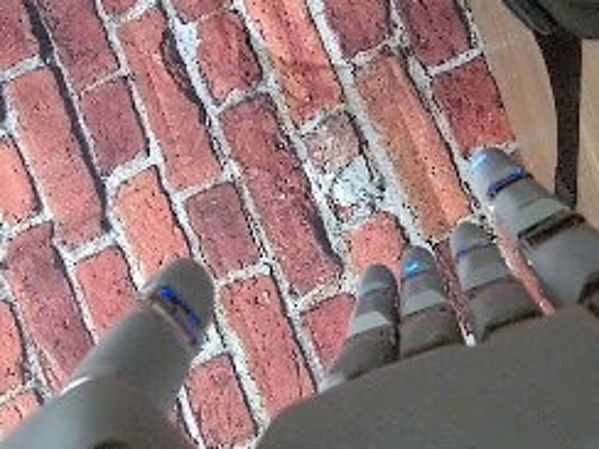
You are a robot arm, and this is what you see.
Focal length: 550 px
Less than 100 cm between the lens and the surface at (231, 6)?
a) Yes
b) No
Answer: a
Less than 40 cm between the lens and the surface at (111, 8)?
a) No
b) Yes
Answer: a
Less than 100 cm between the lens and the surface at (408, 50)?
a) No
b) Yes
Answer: b
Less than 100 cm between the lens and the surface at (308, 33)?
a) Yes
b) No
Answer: a
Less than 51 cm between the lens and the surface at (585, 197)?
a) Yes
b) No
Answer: a
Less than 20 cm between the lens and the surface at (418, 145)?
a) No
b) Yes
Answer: a
